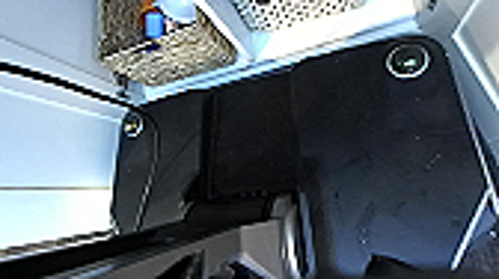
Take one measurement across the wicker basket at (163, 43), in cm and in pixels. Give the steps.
Real span ≈ 36.4 cm
Edges: (99, 39), (232, 49)
Span in the image = √((232 - 99)² + (49 - 39)²) = 133 px
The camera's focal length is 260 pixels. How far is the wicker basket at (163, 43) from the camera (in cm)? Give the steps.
Depth = focal length × real span / span in the image = 260 × 36.4 / 133 = 71.2 cm
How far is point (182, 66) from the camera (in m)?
0.725
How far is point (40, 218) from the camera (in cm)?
52.5
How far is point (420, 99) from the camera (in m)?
0.375
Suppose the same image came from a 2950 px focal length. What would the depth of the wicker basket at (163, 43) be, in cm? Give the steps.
Depth = focal length × real span / span in the image = 2950 × 36.4 / 133 = 807.4 cm
